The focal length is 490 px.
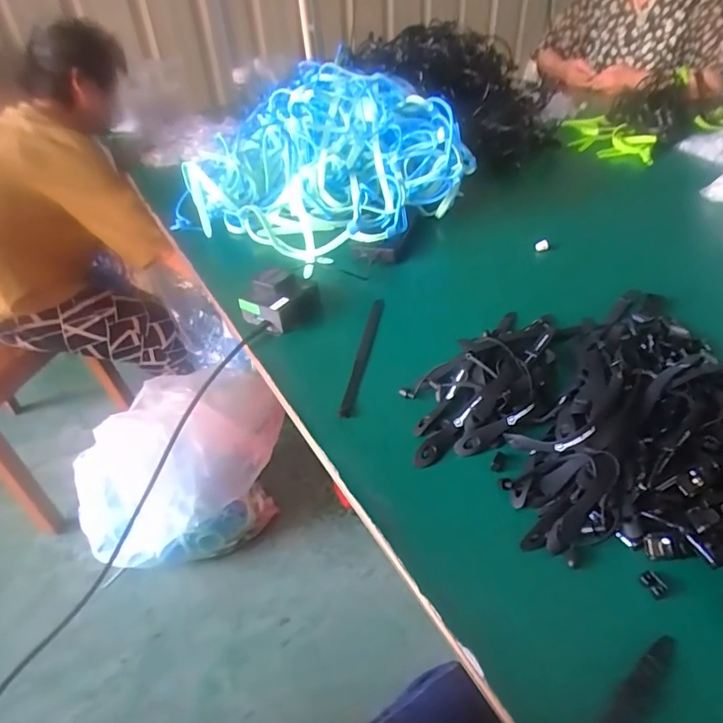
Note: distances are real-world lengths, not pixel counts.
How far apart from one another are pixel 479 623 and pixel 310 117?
86.9 cm

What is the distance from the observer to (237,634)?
1.04 metres

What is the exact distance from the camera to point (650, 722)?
280 millimetres

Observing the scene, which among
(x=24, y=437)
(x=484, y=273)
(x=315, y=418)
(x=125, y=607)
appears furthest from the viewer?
(x=24, y=437)

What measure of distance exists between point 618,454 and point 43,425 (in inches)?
69.96

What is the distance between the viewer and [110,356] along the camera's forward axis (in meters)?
1.30

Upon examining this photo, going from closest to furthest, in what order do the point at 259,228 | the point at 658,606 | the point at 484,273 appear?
1. the point at 658,606
2. the point at 484,273
3. the point at 259,228

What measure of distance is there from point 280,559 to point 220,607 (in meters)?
0.16

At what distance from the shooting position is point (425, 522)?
0.40 m

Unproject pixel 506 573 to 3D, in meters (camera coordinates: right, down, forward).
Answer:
(0.106, 0.156, 0.364)

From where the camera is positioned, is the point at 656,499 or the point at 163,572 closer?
the point at 656,499

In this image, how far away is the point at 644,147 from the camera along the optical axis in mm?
1013

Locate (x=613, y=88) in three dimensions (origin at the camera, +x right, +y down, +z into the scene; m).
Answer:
(0.777, -0.845, 1.528)

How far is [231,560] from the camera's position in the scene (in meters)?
1.16

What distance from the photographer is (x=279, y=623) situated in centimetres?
105.0

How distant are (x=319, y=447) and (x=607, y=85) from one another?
1642 mm

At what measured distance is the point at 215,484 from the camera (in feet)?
3.52

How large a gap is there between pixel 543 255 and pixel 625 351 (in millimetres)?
271

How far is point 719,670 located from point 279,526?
103.3cm

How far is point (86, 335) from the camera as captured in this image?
1204mm

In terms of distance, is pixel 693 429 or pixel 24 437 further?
pixel 24 437

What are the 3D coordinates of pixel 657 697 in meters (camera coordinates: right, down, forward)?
(0.173, 0.196, 0.289)
